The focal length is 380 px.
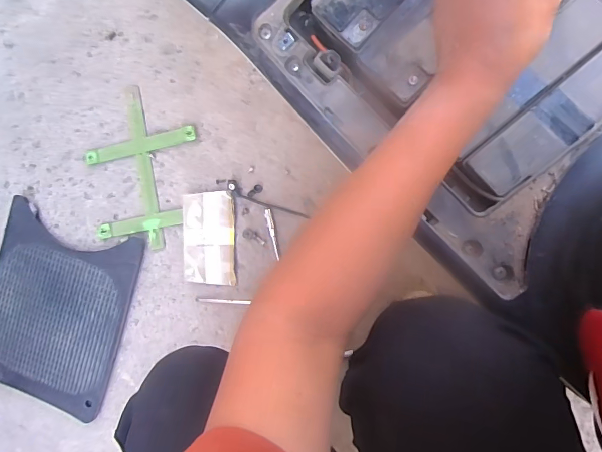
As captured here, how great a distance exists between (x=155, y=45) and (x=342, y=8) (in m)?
0.479

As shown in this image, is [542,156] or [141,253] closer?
[542,156]

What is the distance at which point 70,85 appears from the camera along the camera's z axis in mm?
752

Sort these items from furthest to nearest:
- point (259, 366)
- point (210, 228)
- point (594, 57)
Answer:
point (210, 228)
point (594, 57)
point (259, 366)

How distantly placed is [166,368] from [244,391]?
259mm

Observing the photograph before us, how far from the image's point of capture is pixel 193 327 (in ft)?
2.391

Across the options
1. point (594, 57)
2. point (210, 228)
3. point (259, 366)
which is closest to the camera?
point (259, 366)

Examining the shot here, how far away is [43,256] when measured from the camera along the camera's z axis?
0.753 meters

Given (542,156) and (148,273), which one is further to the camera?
(148,273)

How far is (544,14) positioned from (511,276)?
22.9cm

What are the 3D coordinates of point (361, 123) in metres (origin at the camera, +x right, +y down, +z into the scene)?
(0.065, -0.111, 0.414)

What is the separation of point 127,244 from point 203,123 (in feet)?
0.921

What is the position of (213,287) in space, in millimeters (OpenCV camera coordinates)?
(-169, 118, 721)

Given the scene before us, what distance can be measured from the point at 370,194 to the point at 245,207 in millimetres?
455

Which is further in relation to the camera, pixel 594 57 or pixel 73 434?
pixel 73 434

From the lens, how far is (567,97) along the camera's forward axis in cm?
36.2

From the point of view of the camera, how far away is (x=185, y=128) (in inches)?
27.93

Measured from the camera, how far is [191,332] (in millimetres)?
726

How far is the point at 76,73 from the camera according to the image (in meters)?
0.749

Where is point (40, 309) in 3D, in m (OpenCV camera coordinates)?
(-0.520, 0.167, 0.733)

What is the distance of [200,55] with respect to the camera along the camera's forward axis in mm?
726

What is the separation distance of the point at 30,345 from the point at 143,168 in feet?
1.371

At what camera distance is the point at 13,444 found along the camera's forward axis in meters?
0.730
